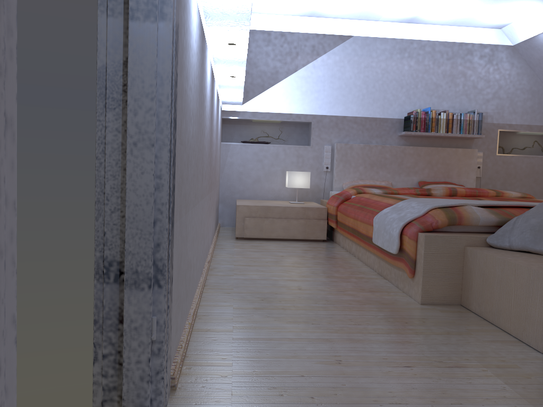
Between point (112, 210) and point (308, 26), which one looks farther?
point (308, 26)

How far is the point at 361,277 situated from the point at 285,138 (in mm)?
2948

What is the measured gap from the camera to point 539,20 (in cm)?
483

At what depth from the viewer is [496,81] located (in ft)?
17.9

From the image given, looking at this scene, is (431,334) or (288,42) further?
(288,42)

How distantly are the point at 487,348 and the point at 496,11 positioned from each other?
423cm

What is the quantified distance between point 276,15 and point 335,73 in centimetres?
92

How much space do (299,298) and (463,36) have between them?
14.2ft

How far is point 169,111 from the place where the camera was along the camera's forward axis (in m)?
1.19

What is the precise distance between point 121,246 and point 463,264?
5.95 feet

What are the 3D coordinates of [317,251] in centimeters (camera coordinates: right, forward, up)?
(38, 388, -40)

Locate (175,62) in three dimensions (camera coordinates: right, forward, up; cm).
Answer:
(-25, 123, 37)

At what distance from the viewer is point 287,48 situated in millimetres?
5239

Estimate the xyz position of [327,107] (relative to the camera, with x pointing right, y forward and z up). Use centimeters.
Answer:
(63, 532, 108)

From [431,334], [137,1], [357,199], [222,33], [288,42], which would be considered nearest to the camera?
[137,1]

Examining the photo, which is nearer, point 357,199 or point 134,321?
point 134,321

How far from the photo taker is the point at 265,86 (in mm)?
5250

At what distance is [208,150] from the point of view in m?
2.90

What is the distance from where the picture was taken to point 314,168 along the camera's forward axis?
5354mm

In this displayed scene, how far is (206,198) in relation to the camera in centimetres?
290

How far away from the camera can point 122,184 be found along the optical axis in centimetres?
121

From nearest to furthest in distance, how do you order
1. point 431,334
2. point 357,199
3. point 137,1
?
1. point 137,1
2. point 431,334
3. point 357,199

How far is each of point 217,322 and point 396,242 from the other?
111 centimetres
